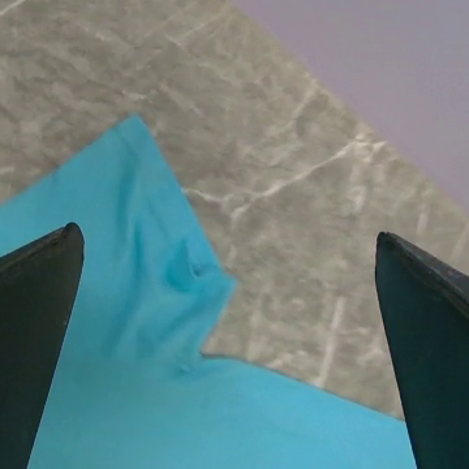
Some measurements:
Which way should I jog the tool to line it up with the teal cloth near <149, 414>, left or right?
left
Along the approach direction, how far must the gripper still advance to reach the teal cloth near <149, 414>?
1.8 centimetres
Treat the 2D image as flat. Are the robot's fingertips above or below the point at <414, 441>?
above
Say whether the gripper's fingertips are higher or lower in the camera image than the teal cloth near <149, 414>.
higher
